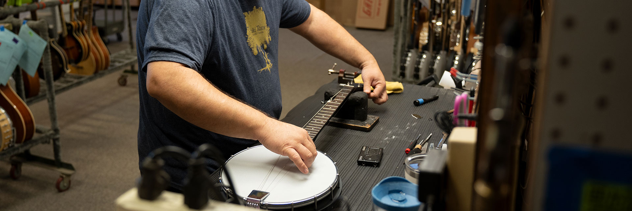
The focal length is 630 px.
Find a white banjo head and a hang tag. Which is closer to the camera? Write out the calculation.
White banjo head: pixel (280, 176), depth ≈ 152.7 cm
Hang tag: pixel (31, 49), depth ≈ 270.3 cm
Comparison: 152.7 < 270.3
Closer to the camera: white banjo head
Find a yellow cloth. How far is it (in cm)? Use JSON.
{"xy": [388, 85], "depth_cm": 225.9}
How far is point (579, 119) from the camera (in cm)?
87.3
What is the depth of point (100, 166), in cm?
318.5
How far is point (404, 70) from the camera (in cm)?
355.2
